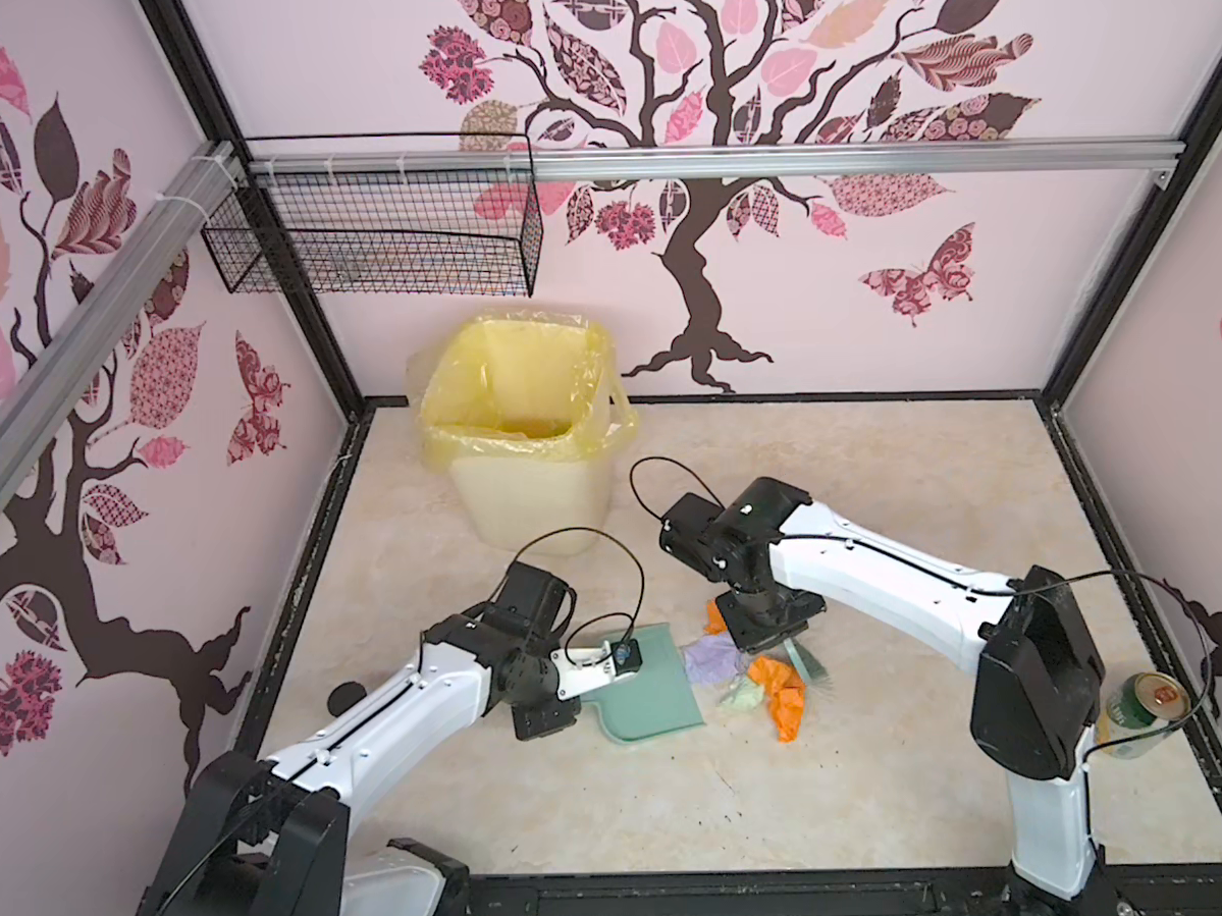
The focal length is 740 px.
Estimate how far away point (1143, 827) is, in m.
0.821
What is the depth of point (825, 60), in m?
0.868
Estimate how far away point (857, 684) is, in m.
0.927
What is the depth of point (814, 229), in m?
1.050
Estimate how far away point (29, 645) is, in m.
0.648
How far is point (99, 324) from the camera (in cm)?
68.2
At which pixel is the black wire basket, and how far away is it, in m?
(358, 214), 0.957 m
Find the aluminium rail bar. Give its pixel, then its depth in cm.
(197, 208), 81.2 cm
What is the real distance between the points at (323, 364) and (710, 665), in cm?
75.9
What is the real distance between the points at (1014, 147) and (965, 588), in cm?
68.3
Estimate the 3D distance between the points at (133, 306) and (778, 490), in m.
0.646
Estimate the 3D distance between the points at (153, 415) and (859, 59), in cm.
89.1
